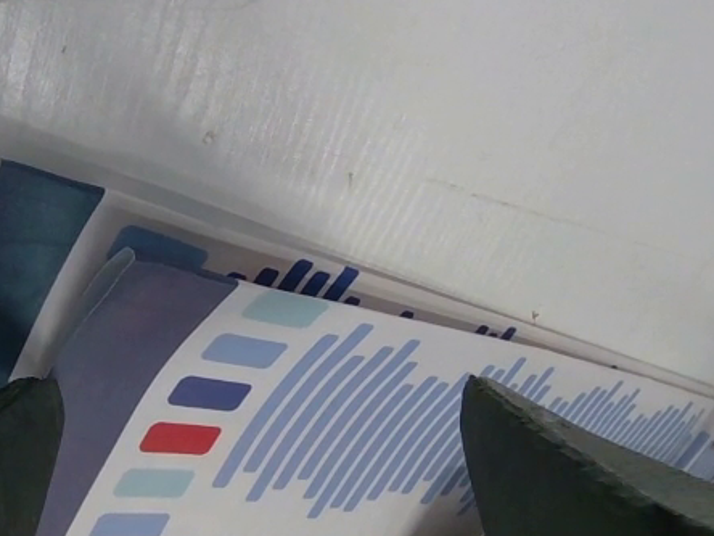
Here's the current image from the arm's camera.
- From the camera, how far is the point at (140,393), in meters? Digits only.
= 0.167
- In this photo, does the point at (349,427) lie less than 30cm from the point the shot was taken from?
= Yes.
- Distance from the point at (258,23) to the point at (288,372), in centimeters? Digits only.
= 9.4
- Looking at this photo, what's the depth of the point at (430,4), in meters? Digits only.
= 0.170
